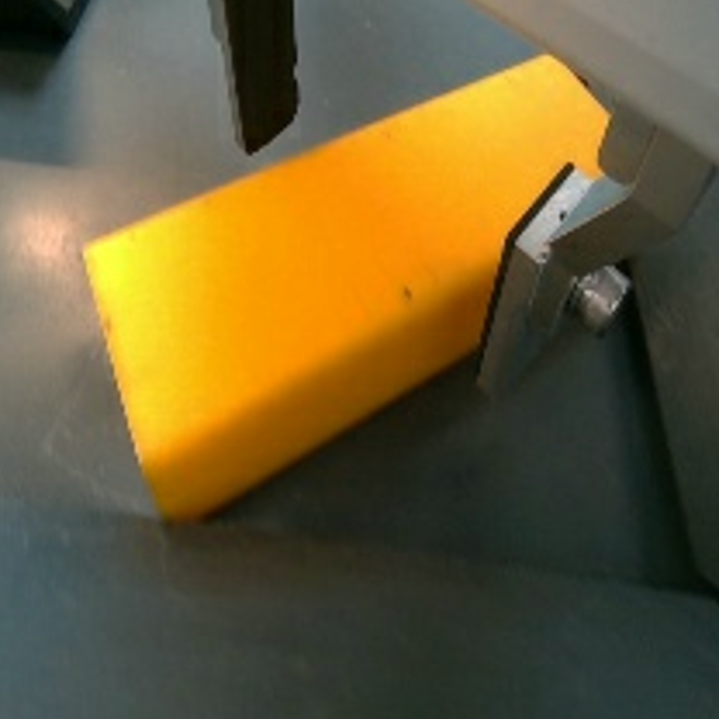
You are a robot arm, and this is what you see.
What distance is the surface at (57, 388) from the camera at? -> 14.5 cm
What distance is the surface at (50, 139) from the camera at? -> 18.2 cm
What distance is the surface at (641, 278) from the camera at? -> 16.5 cm
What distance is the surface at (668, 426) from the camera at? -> 14.5 cm
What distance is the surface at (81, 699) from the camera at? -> 8.0 cm
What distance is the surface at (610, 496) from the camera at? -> 14.5 cm
